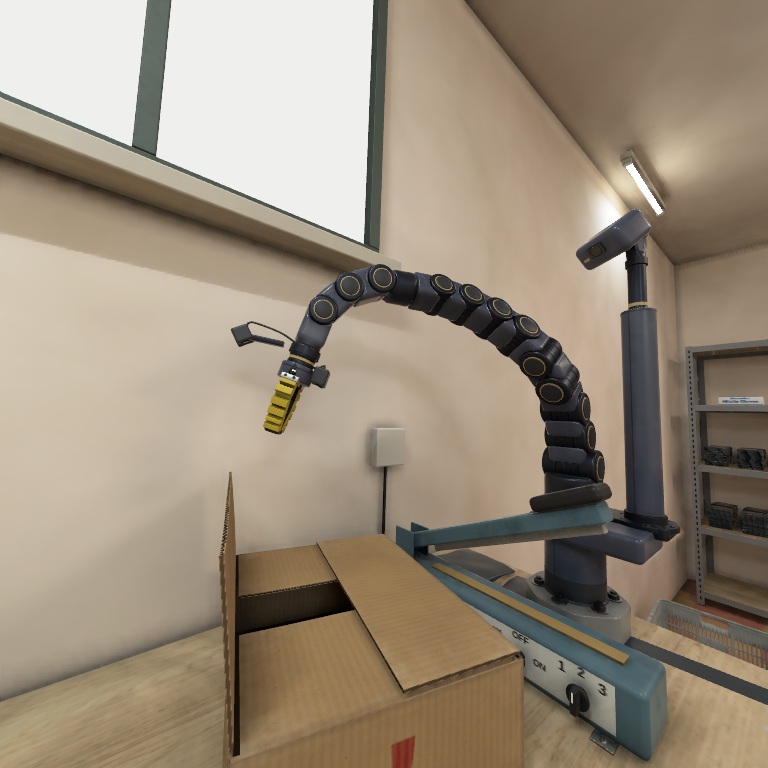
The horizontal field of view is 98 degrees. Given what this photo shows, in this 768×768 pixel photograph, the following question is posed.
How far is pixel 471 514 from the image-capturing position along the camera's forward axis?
990 mm

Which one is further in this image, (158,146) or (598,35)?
(598,35)

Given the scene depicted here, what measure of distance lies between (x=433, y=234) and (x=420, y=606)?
883mm

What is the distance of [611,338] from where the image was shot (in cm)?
182.2

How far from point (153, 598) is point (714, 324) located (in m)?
3.78

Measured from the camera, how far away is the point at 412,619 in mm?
377

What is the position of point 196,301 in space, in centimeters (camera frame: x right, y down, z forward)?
(-31.5, -13.8, 55.9)

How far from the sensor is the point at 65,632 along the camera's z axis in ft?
1.45

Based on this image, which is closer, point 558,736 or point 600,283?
point 558,736

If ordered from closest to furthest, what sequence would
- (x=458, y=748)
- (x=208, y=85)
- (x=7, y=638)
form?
(x=458, y=748), (x=7, y=638), (x=208, y=85)

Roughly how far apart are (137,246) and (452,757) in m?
0.73

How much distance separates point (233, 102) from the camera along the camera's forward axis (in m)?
0.61

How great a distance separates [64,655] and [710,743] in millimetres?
797

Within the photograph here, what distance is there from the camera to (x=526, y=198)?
1.29 meters

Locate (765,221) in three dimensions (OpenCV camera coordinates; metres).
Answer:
(2.551, -1.087, 2.227)

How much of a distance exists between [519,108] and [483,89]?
9.80 inches

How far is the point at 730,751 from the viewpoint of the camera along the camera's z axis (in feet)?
1.21

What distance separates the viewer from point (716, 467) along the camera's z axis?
2.28 m

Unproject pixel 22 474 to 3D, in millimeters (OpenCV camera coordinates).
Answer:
(-461, 116, 425)

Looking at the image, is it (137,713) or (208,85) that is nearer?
(137,713)

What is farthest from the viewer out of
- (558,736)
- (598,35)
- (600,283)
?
(600,283)

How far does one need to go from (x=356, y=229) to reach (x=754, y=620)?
10.992 feet

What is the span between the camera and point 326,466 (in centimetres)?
69.6
